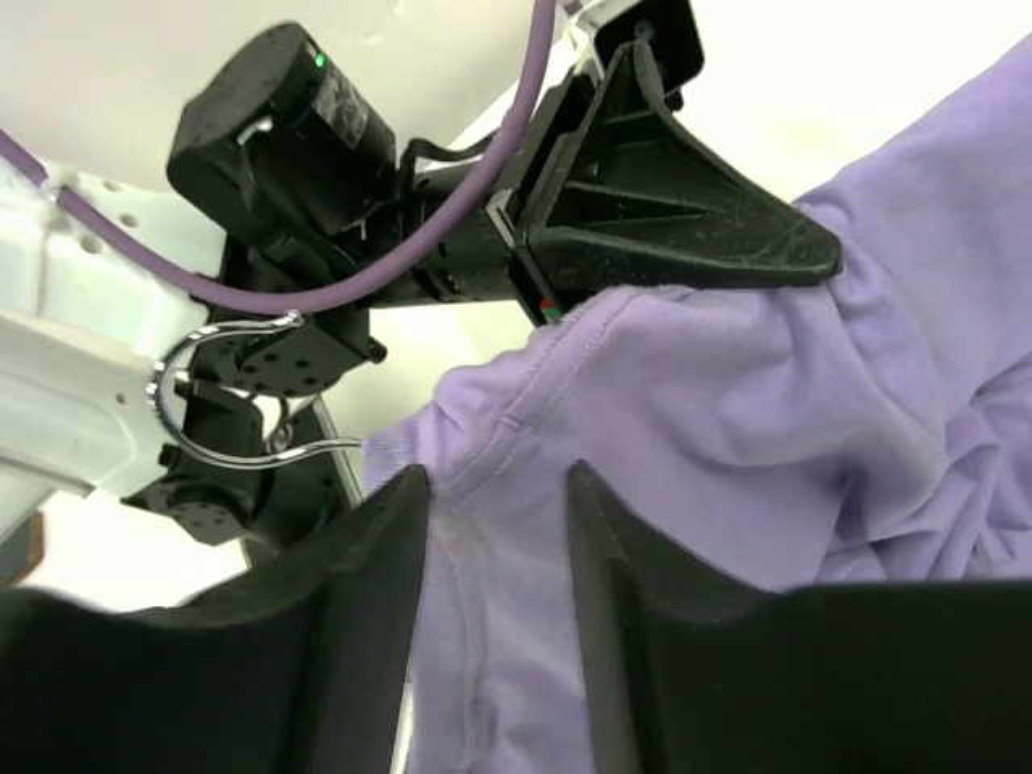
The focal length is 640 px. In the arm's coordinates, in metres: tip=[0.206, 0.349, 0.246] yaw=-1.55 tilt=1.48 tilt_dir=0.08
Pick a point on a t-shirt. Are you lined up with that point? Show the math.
T-shirt: at (774, 405)
Where the gripper would land, going straight down: (524, 494)
Offset right in the image: about 0.060 m
Offset up in the image: about 0.025 m
Image right, in the arm's axes = (cos(yaw), sin(yaw)) = (cos(-1.55), sin(-1.55)) = (0.021, -1.000)
Image up, in the arm's axes = (-sin(yaw), cos(yaw)) = (1.000, 0.021)
Move = offset right * image right + offset up * image up = 0.060 * (0.021, -1.000) + 0.025 * (1.000, 0.021) = (0.026, -0.059) m
Target = tip + move = (0.206, 0.349) + (0.026, -0.059) = (0.232, 0.290) m
Distance to move = sqrt(0.026^2 + (-0.059)^2) = 0.064 m
Lined up (within 0.02 m)? 0.064 >= 0.02, so no
